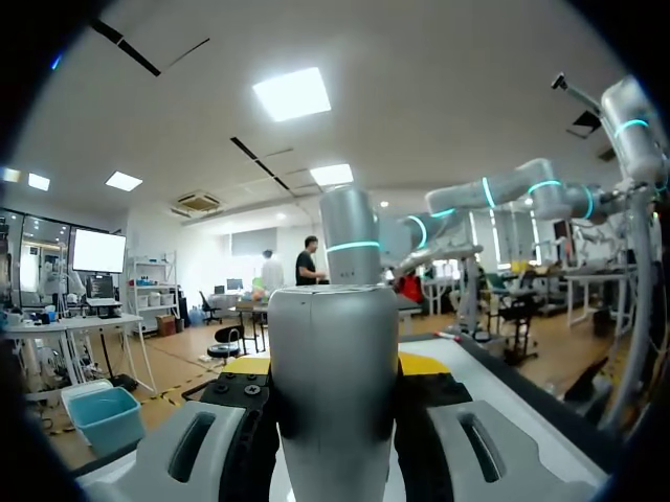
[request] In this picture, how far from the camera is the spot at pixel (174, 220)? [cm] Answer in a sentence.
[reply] The estimated depth of the spot at pixel (174, 220) from the camera is 412.2 centimetres.
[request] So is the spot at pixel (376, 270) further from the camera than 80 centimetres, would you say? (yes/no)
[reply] No
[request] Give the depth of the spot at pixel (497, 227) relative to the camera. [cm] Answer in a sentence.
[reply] The depth of the spot at pixel (497, 227) is 403.9 centimetres.
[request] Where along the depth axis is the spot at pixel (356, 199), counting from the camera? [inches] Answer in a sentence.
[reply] From the viewpoint of this photo, the spot at pixel (356, 199) is 15.1 inches away.
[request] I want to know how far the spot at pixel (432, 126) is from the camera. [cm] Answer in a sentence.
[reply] The estimated depth of the spot at pixel (432, 126) from the camera is 211.6 centimetres.
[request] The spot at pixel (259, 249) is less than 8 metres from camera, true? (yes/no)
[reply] Yes
